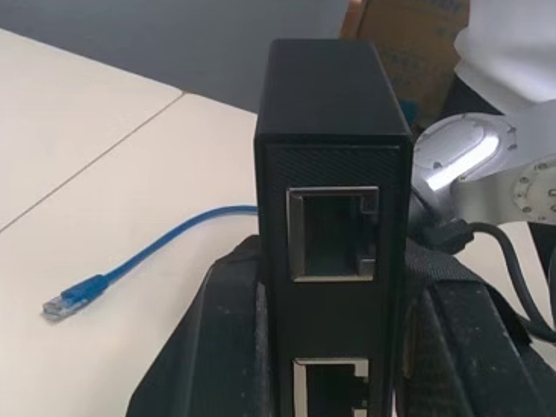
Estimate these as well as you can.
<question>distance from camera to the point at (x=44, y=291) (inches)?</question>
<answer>~13.3 in.</answer>
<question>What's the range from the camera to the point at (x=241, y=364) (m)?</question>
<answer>~0.064 m.</answer>
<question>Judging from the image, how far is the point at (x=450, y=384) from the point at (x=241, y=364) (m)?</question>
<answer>~0.023 m.</answer>
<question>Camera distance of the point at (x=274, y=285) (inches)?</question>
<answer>~3.2 in.</answer>
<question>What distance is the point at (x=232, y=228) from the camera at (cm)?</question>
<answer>~44.2 cm.</answer>
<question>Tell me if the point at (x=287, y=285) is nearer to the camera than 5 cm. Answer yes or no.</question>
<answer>No.</answer>
